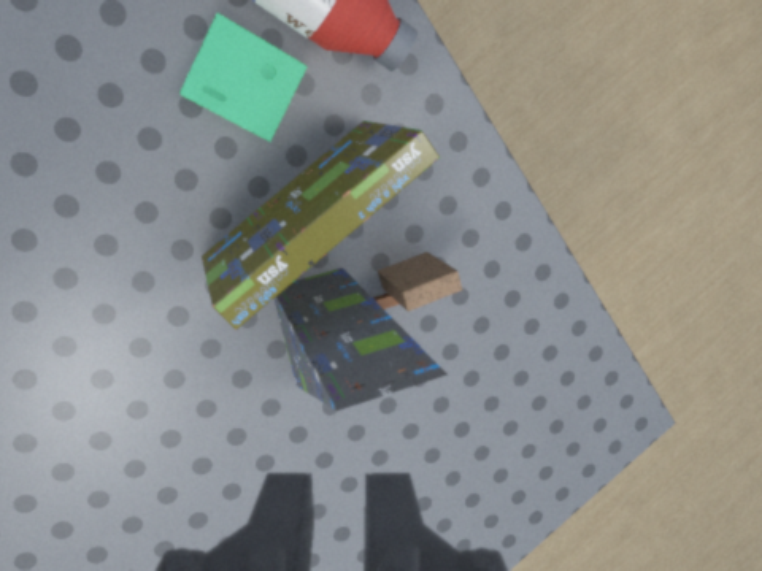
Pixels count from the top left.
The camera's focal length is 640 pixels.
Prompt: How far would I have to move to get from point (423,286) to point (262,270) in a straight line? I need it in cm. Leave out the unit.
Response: 12.9

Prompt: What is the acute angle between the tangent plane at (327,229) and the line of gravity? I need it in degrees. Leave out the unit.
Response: 90

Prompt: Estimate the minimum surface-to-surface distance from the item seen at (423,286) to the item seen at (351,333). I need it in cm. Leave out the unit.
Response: 2.5

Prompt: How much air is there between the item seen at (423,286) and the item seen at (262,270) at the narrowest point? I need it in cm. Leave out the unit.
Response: 7.4

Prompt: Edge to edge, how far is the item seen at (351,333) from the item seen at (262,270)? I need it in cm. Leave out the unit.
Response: 3.0

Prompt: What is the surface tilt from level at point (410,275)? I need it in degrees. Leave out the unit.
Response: 90

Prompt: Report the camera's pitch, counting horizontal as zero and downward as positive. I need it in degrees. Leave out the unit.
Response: 65

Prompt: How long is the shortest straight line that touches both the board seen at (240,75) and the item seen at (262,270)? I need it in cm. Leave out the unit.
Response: 3.0

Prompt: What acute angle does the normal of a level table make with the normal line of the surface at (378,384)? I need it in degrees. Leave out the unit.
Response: 90

